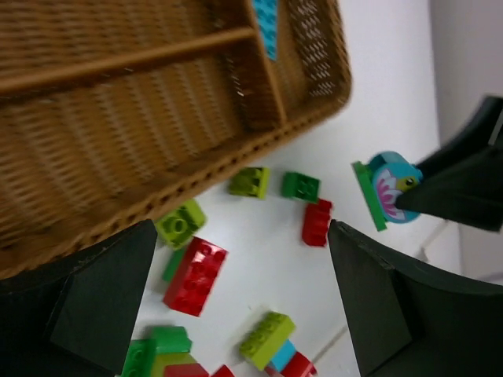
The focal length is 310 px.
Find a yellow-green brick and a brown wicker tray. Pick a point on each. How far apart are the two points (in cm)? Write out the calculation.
Yellow-green brick: pixel (273, 331), depth ≈ 34.8 cm
Brown wicker tray: pixel (137, 102), depth ≈ 25.9 cm
Offset in the image plane ≈ 26.4 cm
Depth offset = 34.8 - 25.9 = 8.9 cm
Distance = √(offset in the image plane² + depth offset²) = √(26.4² + 8.9²) = 27.9 cm
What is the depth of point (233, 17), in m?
0.278
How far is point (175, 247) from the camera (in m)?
0.275
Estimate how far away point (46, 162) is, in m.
0.219
